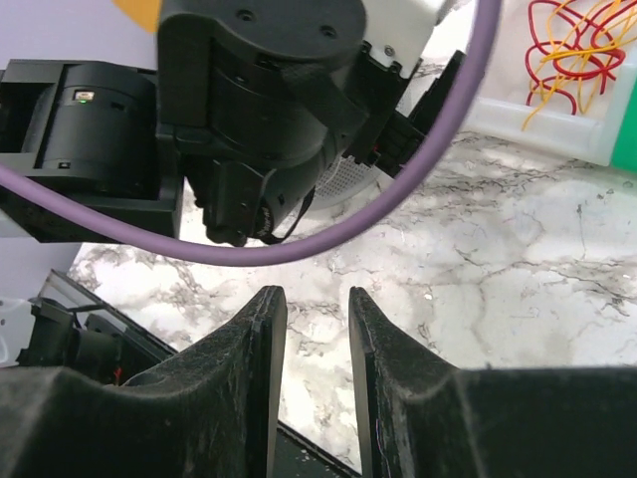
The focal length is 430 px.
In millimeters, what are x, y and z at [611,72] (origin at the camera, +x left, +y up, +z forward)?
(-233, 133, 333)

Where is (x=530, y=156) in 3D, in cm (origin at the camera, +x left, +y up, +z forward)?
(-17.6, 6.8, 35.2)

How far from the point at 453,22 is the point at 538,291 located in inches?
11.99

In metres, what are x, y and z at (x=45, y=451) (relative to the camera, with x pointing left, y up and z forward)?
(0.021, -0.016, 0.033)

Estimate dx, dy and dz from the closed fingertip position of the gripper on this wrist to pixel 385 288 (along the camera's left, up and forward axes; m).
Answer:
(-0.061, -0.024, 0.235)

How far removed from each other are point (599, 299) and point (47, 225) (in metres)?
0.33

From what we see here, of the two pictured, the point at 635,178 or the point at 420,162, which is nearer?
the point at 420,162

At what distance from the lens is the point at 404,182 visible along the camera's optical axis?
0.460 feet

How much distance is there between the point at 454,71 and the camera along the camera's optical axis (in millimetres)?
239

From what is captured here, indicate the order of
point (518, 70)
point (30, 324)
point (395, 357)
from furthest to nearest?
point (30, 324) > point (518, 70) > point (395, 357)

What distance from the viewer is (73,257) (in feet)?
2.57

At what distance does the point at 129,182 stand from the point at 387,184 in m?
0.28

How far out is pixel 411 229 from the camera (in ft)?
1.28

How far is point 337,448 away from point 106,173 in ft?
0.94

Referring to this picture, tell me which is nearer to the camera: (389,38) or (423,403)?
(423,403)

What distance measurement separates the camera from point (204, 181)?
0.20m

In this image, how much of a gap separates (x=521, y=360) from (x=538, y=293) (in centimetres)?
5.1

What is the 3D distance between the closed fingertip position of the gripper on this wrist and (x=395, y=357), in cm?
6.7

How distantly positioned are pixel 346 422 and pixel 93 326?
1.369ft

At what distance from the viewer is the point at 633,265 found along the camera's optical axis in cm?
28.4

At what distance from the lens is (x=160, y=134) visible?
172 millimetres

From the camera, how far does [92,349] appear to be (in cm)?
52.0

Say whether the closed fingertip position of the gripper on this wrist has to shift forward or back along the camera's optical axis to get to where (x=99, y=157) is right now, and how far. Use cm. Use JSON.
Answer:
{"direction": "forward", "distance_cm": 3.2}

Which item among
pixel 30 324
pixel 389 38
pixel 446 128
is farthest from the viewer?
pixel 30 324

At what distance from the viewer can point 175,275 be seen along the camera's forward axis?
0.56 m

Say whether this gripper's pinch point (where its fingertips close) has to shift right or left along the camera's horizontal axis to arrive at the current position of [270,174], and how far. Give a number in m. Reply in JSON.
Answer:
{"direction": "left", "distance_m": 0.020}

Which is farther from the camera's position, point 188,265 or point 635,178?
point 188,265
